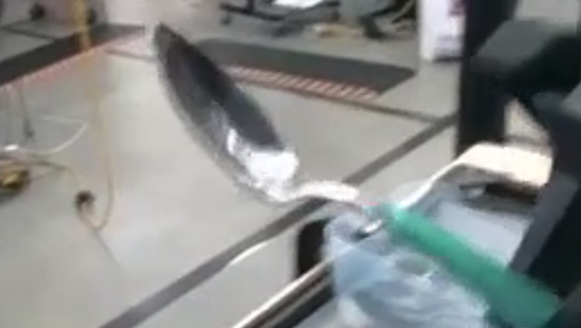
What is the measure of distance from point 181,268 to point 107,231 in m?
0.399

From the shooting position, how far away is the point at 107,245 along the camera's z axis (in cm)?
252.1

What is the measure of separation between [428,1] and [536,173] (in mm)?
3361

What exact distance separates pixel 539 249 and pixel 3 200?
2907 mm

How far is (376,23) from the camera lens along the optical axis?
4.929 metres

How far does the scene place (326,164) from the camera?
312.2 centimetres

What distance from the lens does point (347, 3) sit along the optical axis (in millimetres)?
5172

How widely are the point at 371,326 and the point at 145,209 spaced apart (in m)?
2.275

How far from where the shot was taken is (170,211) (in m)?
2.756

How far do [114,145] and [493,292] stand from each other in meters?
3.240

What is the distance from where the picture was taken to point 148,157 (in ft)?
10.600

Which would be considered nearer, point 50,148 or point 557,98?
point 557,98

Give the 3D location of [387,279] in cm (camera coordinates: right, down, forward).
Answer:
(7.3, 9.0, 57.1)

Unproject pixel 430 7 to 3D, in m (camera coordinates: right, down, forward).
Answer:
(0.713, -0.801, 4.067)

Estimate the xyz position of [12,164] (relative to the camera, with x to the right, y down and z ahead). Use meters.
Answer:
(-1.211, -0.003, 3.083)

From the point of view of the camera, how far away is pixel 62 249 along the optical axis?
250.5 centimetres

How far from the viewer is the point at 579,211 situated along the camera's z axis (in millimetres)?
248

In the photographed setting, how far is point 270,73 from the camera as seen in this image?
166.73 inches

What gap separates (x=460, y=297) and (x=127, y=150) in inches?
112.84
